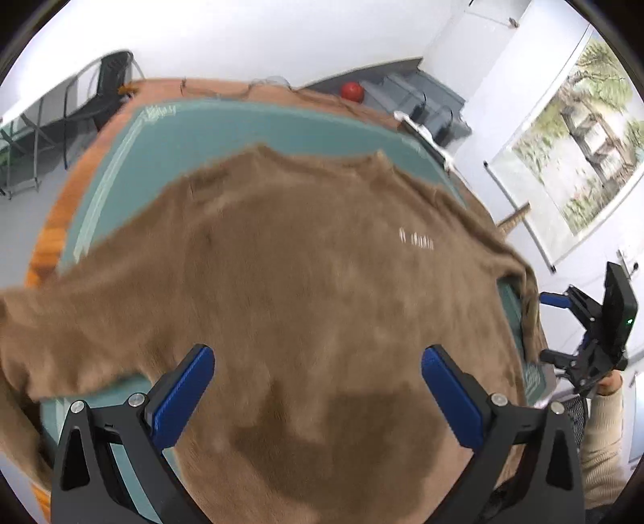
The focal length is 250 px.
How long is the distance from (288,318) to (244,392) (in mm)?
80

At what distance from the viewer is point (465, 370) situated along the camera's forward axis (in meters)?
0.254

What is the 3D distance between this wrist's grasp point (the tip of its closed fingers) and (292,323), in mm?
98

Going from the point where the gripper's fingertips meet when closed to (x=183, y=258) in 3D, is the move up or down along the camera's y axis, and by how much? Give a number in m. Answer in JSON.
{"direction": "up", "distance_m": 0.051}

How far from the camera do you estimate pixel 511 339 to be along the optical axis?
0.314m

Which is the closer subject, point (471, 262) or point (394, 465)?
point (394, 465)

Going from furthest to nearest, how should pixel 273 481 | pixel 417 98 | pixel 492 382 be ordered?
pixel 417 98 → pixel 492 382 → pixel 273 481

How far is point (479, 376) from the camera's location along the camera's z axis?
25.7 centimetres

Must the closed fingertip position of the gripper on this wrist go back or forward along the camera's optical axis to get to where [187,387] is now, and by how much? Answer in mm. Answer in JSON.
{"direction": "back", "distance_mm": 53}

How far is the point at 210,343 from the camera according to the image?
191mm

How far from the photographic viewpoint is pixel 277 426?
174 millimetres

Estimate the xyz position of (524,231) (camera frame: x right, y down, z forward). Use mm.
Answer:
(1191, -251, 1030)

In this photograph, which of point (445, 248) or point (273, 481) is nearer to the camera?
point (273, 481)

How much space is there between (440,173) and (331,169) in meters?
0.401

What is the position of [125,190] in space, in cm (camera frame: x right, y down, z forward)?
(-25.8, -11.3, 24.5)

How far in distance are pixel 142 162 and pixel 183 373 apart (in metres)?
0.358

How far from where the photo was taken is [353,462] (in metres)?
0.175

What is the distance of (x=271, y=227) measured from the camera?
0.268m

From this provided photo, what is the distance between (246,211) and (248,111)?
0.331m

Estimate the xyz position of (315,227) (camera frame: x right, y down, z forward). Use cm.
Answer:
(-0.1, -5.6, 29.1)

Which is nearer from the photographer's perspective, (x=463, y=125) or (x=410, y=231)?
(x=410, y=231)

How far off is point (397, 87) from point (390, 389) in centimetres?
221.0

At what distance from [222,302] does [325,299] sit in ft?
0.331

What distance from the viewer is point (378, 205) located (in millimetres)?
355

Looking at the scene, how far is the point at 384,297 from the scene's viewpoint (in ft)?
0.895

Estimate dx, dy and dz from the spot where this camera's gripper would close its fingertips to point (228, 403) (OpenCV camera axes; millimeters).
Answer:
(-71, 69, 40)

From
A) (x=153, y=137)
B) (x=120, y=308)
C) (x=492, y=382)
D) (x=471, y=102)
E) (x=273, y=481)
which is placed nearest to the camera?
(x=273, y=481)
